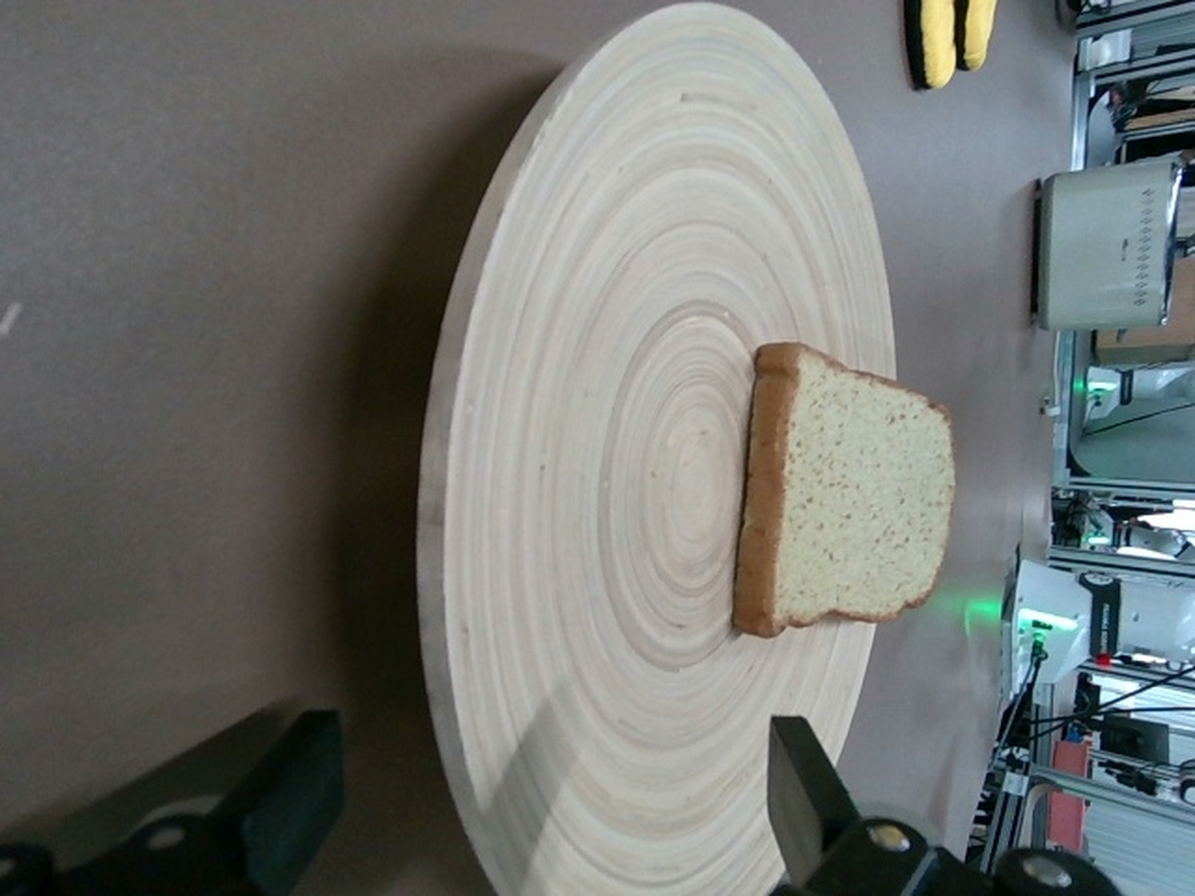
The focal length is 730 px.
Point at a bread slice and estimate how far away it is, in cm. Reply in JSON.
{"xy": [848, 503], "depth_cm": 30.7}
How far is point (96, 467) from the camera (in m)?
0.118
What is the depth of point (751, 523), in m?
0.287
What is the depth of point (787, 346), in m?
0.285
